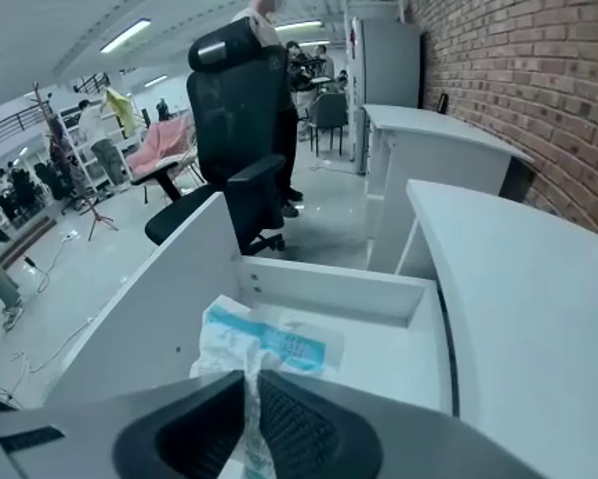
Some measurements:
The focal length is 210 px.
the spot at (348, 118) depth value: 9 ft
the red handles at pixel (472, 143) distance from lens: Can't see any red handles
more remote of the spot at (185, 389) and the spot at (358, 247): The spot at (358, 247)
